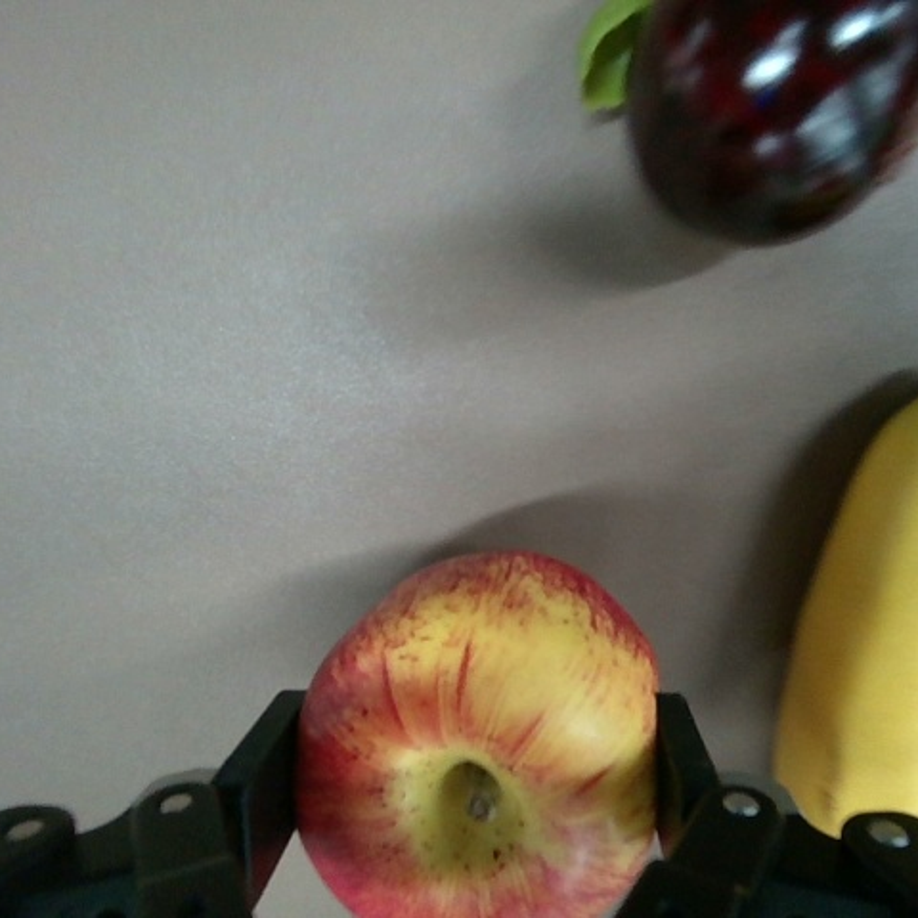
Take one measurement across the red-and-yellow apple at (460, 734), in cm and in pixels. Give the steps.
Real size ≈ 6.2 cm
Edge pixels: (301, 734), (653, 734)
Size in the image = 653 − 301 = 352 px
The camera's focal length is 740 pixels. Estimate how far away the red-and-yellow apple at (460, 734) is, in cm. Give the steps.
Depth = focal length × real size / size in the image = 740 × 6.2 / 352 = 13.0 cm
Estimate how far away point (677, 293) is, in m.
0.180
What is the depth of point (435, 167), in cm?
17.5
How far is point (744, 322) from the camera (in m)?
0.181
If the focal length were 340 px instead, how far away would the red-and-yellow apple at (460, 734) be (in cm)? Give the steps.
Depth = focal length × real size / size in the image = 340 × 6.2 / 352 = 6.0 cm
